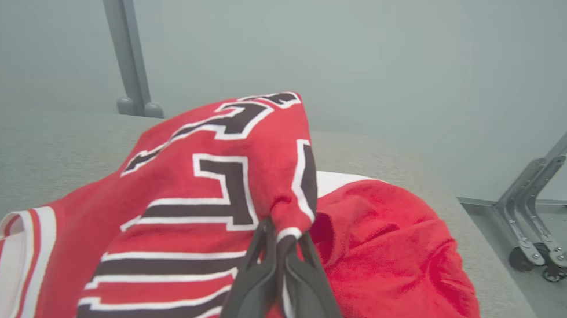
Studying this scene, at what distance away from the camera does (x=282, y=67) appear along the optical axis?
24.27 inches

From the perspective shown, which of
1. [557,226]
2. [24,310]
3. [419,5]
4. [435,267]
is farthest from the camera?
[557,226]

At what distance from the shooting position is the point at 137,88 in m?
0.656

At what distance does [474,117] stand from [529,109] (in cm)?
11.7

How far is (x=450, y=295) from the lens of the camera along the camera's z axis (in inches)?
7.55

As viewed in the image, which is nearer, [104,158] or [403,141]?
[104,158]

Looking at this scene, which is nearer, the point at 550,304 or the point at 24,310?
the point at 24,310

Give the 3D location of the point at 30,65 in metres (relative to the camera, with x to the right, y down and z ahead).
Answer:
(-0.543, -0.202, 0.613)

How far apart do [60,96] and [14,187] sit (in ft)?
1.767

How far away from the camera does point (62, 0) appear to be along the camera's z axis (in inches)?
21.62

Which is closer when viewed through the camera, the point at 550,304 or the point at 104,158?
the point at 104,158

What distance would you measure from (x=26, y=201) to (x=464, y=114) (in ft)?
2.553

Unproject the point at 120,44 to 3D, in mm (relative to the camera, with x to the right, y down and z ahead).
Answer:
(-331, -232, 600)

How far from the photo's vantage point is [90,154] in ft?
0.936

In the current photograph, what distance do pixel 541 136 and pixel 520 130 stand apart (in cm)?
6.4

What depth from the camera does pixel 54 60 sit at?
0.611m

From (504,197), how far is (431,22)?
541mm

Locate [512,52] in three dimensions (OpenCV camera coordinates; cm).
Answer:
(45.0, -21.0, 59.5)

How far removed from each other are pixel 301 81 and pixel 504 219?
0.676 metres

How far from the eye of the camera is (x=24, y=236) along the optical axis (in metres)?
0.171

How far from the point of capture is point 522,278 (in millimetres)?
684

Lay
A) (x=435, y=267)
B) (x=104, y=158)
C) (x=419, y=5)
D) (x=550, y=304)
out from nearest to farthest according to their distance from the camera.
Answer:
(x=435, y=267)
(x=104, y=158)
(x=419, y=5)
(x=550, y=304)

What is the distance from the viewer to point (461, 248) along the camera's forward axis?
0.914ft
